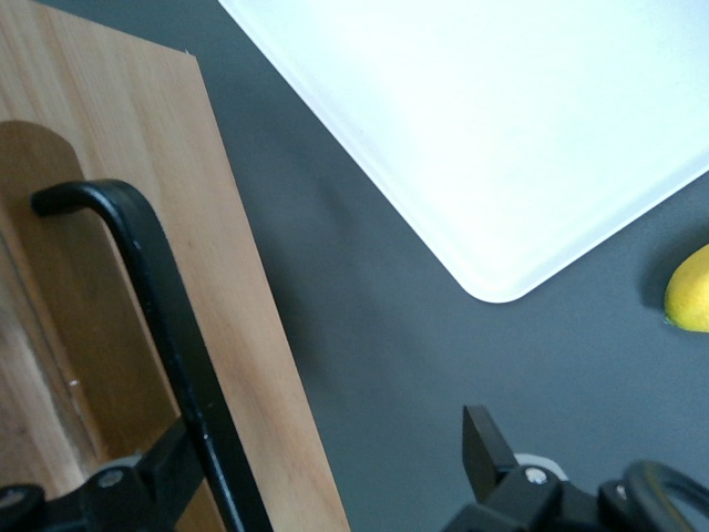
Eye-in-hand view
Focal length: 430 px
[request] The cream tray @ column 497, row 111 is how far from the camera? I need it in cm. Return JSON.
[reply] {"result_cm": 32.1}
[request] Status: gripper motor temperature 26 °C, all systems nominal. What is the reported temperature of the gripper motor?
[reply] The reported gripper motor temperature is 26 °C.
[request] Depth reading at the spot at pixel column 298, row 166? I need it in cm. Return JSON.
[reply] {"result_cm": 38.7}
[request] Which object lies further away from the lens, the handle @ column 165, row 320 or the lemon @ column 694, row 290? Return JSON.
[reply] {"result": "lemon"}
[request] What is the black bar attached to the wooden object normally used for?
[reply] It is a handle, normally gripped to pull or move the object to which it is attached.
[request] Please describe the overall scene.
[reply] A wooden object with a black handle stands on the left, over a dark grey surface. A white, flat item with a rounded corner occupies the upper right, and part of a yellow fruit appears at the right edge. Black gripper parts are visible along the bottom.
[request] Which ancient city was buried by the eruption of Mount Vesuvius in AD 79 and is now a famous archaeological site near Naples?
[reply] Pompeii.
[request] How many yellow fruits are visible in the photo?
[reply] One yellow fruit.
